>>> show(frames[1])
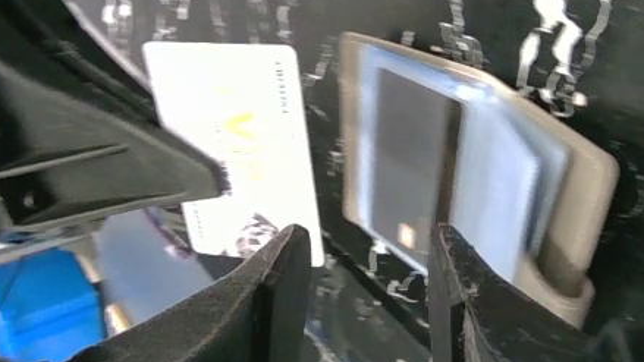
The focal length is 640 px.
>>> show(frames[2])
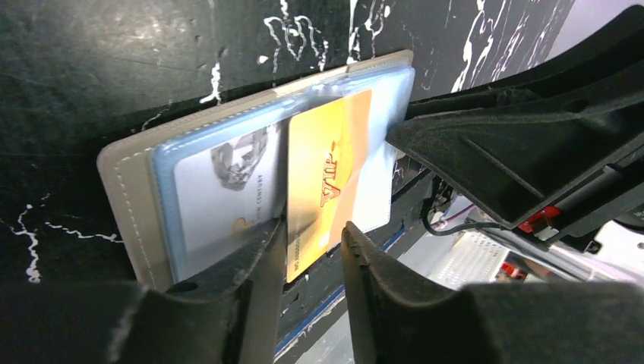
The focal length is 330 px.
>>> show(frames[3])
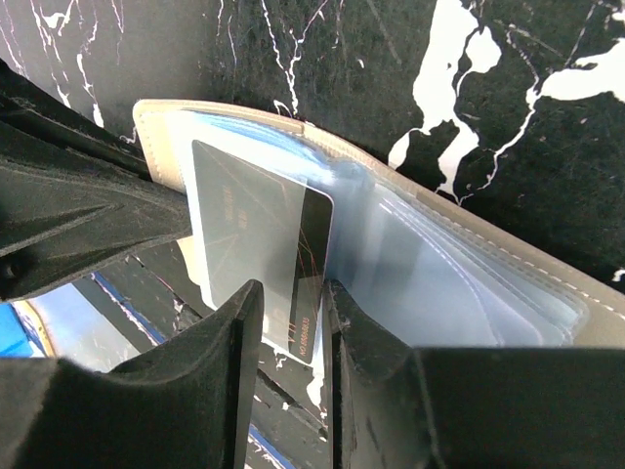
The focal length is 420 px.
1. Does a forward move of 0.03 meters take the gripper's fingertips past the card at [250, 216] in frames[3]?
yes
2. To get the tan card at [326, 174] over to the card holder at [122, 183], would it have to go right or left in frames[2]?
left
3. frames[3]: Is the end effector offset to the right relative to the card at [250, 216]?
yes
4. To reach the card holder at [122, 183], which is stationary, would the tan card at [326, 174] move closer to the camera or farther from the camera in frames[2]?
closer
